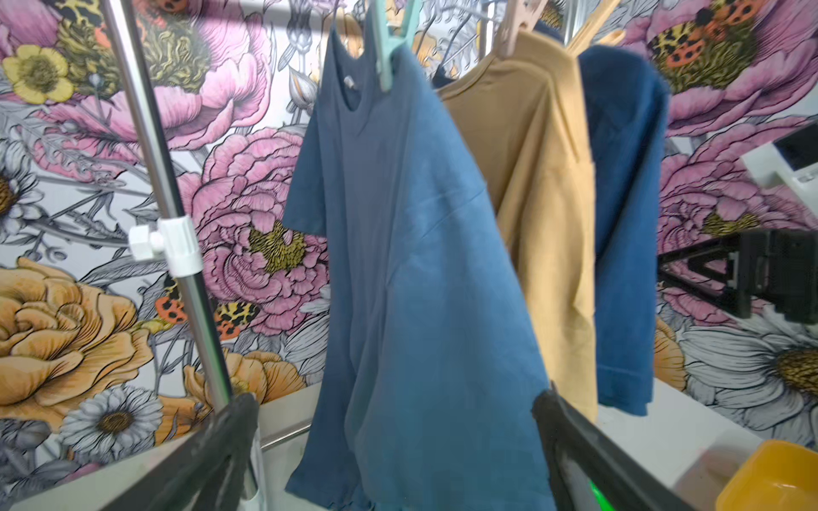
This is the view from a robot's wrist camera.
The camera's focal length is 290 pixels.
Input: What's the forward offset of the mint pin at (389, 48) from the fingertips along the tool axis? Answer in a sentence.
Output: In the gripper's forward direction, the gap from the tips to the mint pin at (389, 48) measures 5.7 inches.
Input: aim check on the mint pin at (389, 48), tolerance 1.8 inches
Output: No.
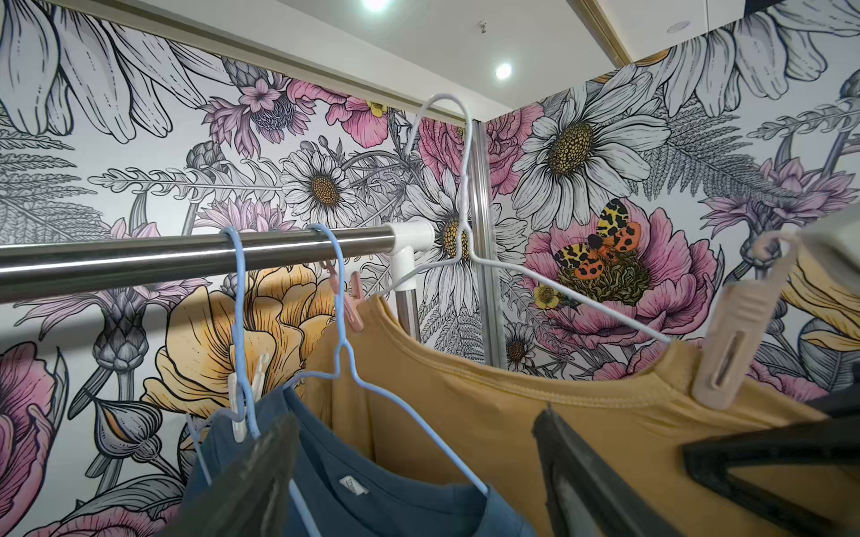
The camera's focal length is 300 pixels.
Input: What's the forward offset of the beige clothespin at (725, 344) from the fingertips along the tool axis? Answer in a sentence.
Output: In the gripper's forward direction, the gap from the tips to the beige clothespin at (725, 344) measures 1.7 inches.
